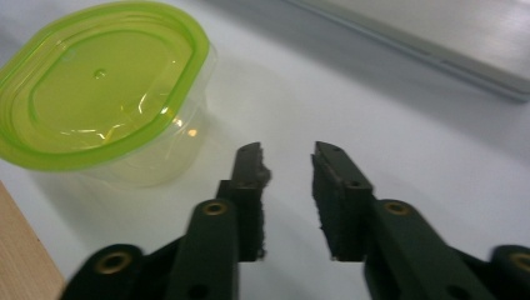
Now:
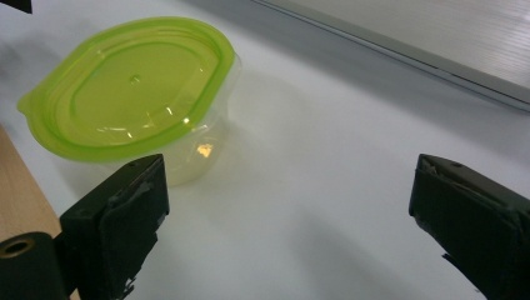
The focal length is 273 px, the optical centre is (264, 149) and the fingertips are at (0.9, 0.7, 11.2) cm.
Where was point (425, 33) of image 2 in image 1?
[418, 16]
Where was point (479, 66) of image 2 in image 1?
[472, 52]
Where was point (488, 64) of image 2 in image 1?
[481, 50]
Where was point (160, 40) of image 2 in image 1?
[127, 28]
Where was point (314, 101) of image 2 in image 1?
[298, 91]
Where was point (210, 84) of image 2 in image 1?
[183, 77]
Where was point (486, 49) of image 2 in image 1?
[480, 33]
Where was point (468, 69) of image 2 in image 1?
[460, 55]
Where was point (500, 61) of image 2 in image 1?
[494, 47]
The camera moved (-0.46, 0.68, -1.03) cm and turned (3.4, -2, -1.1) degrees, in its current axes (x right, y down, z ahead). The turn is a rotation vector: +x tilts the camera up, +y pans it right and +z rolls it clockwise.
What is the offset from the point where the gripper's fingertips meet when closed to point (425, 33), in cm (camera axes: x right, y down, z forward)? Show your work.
Same point in image 1: (418, 16)
Lens distortion: small
Corrected for the turn = (418, 16) rotated by (-3.4, 2, 1.1) degrees = (429, 36)
Parallax in x = 429 - 425 = 4 px, too small to triangulate
Estimated depth ~ 20.4 cm
Right of the camera ~ 12.2 cm
Down from the camera ~ -8.8 cm
Offset = (right, down, depth) - fingertips = (12.2, -8.8, 20.4) - (0.9, 0.7, 11.2) = (11.3, -9.5, 9.2) cm
Between the fingers? no
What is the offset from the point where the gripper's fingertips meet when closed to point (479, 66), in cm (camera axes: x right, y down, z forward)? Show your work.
Same point in image 1: (472, 52)
Lens distortion: small
Corrected for the turn = (472, 52) rotated by (-3.4, 2, 1.1) degrees = (485, 72)
Parallax in x = 485 - 479 = 6 px, too small to triangulate
Estimated depth ~ 18.0 cm
Right of the camera ~ 14.4 cm
Down from the camera ~ -5.5 cm
Offset = (right, down, depth) - fingertips = (14.4, -5.5, 18.0) - (0.9, 0.7, 11.2) = (13.5, -6.2, 6.8) cm
Between the fingers? no
